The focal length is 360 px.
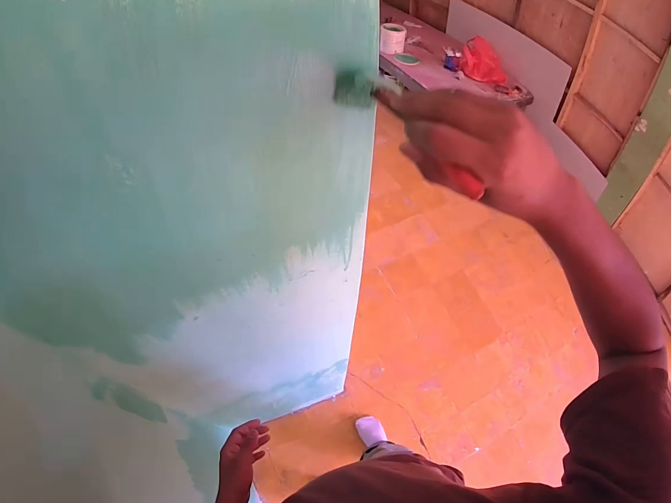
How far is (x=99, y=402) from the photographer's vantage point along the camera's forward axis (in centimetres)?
53.2

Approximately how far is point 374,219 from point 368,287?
0.403m

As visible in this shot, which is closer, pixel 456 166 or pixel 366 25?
pixel 456 166

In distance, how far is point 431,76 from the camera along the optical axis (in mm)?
2219

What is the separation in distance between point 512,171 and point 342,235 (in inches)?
13.08

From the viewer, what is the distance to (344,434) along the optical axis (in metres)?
1.368

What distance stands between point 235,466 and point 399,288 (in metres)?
1.435

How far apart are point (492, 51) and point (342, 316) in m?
2.473

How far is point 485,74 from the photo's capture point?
2.117 metres

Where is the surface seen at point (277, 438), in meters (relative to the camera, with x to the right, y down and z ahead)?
(-0.215, 0.757, 1.320)

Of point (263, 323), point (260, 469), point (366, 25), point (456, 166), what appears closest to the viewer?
point (456, 166)

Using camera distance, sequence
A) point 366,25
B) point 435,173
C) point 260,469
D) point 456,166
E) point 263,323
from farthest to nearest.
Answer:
point 260,469, point 263,323, point 366,25, point 435,173, point 456,166

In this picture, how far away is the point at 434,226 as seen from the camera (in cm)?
195.9

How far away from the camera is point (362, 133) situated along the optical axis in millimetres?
372

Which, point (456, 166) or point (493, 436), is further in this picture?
point (493, 436)

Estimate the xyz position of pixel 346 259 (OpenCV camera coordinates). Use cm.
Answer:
(1.8, 1.3, 57.3)

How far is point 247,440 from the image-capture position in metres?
0.489

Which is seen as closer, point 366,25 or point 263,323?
point 366,25

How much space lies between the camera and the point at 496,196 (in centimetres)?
22.4

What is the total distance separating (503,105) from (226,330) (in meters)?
0.530

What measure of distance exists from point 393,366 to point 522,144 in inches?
58.56

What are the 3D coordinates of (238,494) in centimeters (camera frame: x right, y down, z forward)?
(-13.1, 35.8, 43.4)

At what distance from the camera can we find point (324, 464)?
1278mm
